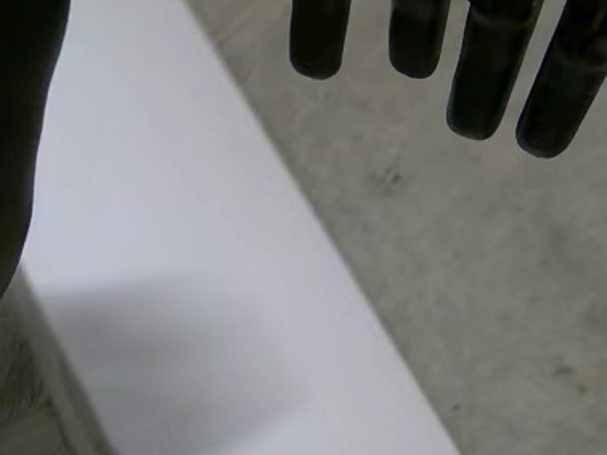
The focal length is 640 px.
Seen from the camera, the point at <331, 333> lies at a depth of 45 cm.
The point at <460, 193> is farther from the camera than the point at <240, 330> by 15 cm.
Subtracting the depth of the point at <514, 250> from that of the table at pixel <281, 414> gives -15 cm.
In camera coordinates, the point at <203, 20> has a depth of 62 cm.
